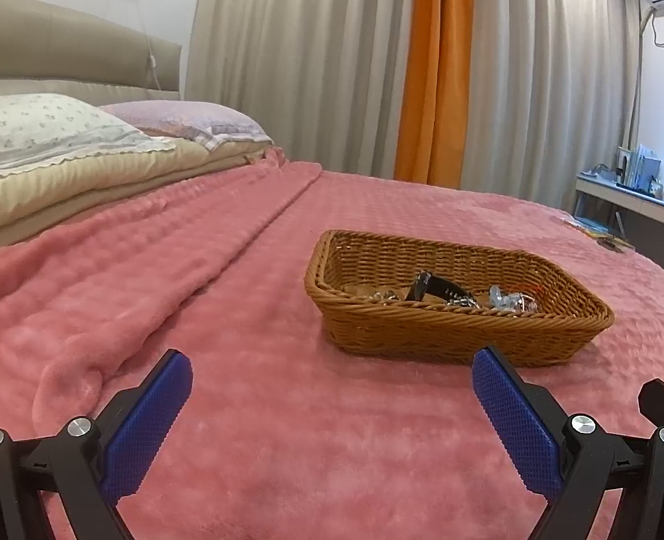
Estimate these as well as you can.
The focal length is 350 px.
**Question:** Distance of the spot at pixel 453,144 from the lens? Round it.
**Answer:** about 76 inches

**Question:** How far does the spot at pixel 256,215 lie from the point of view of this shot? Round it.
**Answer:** about 24 inches

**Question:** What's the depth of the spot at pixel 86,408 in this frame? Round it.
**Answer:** about 7 inches

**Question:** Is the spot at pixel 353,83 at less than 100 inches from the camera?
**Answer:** yes

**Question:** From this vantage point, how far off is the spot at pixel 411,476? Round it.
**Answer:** about 7 inches

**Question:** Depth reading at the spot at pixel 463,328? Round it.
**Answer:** about 10 inches

